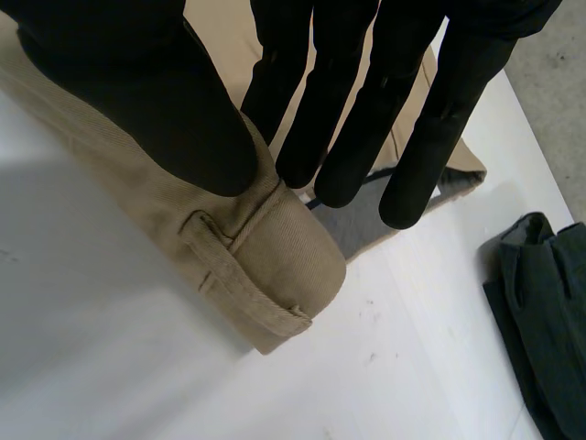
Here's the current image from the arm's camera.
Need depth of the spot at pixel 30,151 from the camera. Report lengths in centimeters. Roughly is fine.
The depth is 14 centimeters.

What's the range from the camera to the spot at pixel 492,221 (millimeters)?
I'd say 395 millimeters.

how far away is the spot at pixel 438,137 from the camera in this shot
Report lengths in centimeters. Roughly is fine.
The camera is 12 centimeters from the spot at pixel 438,137.

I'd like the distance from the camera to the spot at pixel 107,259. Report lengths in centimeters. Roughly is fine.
I'd estimate 15 centimeters.

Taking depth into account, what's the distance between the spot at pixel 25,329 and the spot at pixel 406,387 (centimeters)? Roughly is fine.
Estimated: 22 centimeters.

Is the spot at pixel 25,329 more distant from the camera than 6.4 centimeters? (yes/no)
yes

